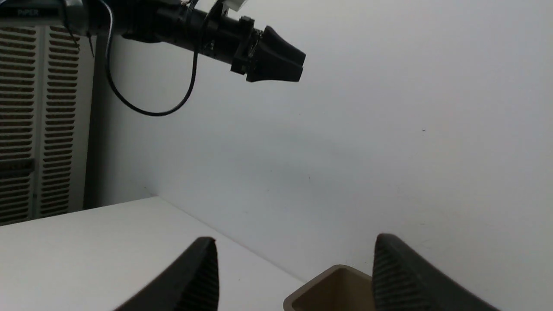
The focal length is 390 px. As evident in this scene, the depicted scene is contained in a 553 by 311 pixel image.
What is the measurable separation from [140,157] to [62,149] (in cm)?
21.2

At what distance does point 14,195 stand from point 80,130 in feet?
0.829

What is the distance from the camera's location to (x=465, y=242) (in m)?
0.687

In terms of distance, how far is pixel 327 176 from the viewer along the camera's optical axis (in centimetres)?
83.4

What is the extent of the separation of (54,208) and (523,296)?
1190mm

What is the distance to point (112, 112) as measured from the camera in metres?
1.293

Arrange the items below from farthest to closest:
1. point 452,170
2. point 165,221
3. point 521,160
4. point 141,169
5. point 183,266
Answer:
point 141,169 → point 165,221 → point 452,170 → point 521,160 → point 183,266

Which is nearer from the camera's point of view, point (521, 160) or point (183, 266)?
point (183, 266)

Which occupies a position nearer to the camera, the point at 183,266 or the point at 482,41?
the point at 183,266

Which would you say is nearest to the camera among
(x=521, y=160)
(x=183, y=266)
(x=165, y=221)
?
(x=183, y=266)

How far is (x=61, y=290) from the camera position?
70.4 centimetres

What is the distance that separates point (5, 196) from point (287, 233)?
29.30 inches

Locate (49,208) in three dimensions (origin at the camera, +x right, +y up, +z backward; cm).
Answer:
(-68.4, -13.4, -114.3)

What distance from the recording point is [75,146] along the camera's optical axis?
1.178m

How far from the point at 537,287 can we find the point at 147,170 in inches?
40.54

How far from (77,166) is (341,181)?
33.14 inches

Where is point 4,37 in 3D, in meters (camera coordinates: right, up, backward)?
(-0.681, 0.303, -0.948)

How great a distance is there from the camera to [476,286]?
0.683 m

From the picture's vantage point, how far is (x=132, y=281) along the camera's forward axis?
2.536 ft

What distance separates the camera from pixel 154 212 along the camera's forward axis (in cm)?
109.3

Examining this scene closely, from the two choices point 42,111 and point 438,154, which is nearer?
point 438,154

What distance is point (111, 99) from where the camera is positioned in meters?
1.291

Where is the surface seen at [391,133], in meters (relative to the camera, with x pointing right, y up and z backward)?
(0.203, 0.056, -0.744)
